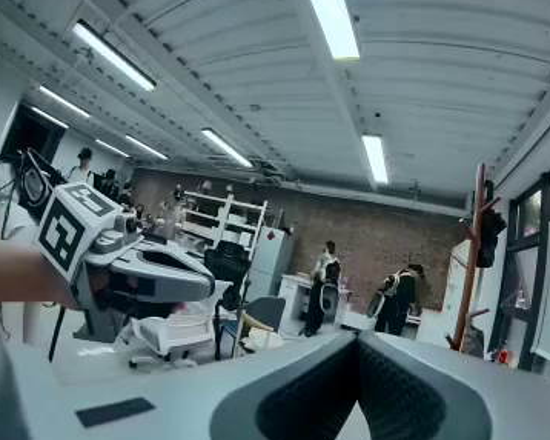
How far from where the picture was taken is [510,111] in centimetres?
127.8

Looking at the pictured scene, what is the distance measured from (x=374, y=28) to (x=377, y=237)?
3.540m

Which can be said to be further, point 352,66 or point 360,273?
point 360,273

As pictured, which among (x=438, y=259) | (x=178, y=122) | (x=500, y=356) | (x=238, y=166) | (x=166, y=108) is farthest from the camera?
(x=238, y=166)

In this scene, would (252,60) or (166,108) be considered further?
(166,108)

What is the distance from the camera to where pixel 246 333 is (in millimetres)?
1812

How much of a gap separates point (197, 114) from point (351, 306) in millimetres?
4376

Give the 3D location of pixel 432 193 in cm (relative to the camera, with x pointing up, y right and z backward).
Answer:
(53.0, 287.1, -363.3)

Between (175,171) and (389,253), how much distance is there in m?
5.579

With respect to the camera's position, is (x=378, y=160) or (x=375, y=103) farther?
(x=378, y=160)

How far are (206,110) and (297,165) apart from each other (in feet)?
7.058

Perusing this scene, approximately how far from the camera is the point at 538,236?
1350 millimetres

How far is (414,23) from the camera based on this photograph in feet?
3.724

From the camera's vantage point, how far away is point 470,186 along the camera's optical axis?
9.480 feet

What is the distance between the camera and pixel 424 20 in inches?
41.98

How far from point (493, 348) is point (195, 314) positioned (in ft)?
11.293

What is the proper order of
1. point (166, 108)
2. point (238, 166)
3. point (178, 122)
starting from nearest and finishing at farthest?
point (166, 108) < point (178, 122) < point (238, 166)

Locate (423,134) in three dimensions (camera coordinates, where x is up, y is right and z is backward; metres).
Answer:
(1.050, 1.677, -2.269)

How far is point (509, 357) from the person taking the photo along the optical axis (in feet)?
4.960

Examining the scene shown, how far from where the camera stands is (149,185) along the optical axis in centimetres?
671.4

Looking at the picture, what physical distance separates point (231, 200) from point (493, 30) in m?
5.176

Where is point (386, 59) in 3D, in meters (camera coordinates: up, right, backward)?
(1.366, 0.821, -1.561)

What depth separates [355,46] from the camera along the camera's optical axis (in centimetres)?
126.3
